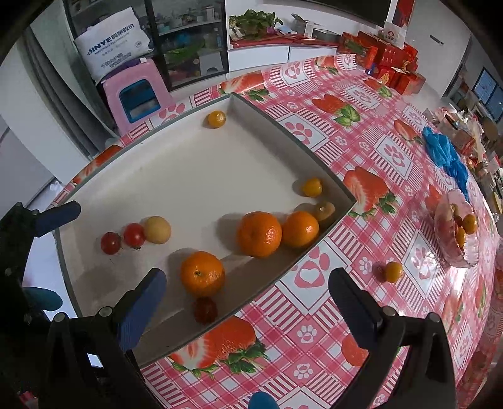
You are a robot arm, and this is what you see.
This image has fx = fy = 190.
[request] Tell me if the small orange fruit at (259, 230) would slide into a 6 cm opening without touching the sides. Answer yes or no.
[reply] yes
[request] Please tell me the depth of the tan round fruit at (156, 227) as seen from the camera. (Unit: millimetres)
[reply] 164 mm
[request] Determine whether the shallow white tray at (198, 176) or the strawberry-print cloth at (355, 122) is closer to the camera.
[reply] the shallow white tray
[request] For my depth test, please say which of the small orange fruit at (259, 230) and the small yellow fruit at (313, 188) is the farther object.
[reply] the small yellow fruit
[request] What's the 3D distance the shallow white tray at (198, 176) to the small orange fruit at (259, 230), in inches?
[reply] 4.2 in
